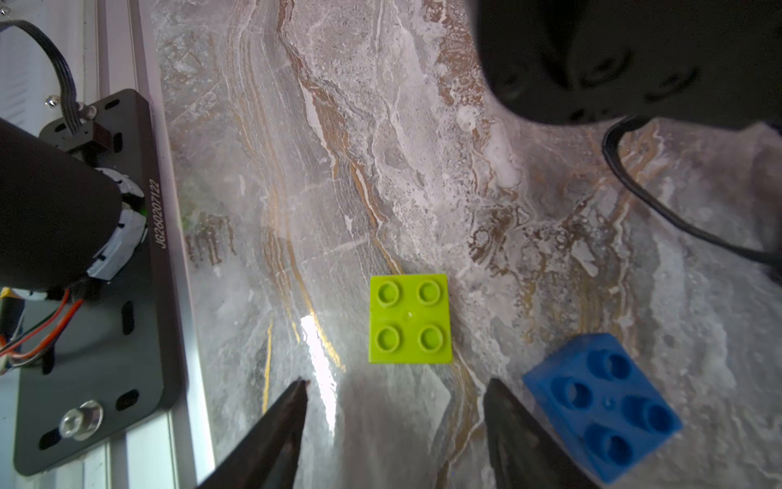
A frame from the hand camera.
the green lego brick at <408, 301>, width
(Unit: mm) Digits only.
31
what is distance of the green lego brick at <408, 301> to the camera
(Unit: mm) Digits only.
110
